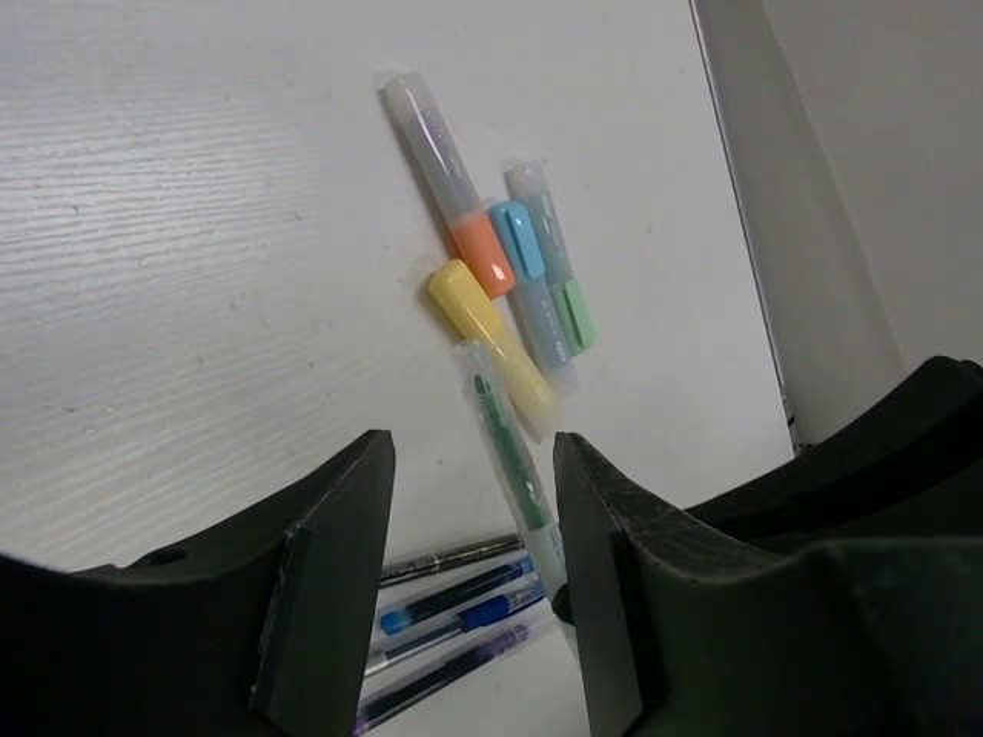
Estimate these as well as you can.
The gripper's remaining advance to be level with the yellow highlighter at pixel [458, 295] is 13cm.
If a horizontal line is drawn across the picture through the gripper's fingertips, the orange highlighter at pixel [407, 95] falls above it.
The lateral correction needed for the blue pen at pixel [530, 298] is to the right.
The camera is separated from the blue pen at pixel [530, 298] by 34cm.
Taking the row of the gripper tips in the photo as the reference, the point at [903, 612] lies below it.
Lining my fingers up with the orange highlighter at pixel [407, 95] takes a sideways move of 4cm to the left.
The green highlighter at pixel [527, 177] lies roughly 24cm from the fingertips.
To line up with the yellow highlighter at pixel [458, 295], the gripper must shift left.
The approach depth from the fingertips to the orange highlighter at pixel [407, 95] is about 21cm.
